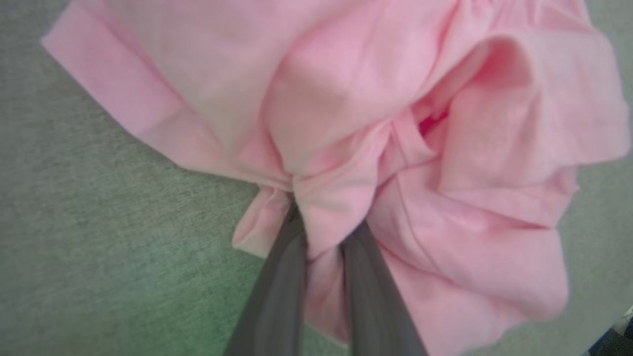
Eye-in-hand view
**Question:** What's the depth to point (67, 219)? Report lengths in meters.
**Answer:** 0.071 meters

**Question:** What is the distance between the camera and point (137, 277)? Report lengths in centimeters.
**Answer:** 7.5 centimeters

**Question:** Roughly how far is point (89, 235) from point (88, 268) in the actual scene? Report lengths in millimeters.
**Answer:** 10 millimeters

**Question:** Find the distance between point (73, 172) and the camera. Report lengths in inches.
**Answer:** 2.9 inches

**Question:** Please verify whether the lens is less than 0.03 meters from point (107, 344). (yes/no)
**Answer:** no

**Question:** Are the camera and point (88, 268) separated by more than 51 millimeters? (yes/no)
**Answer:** yes

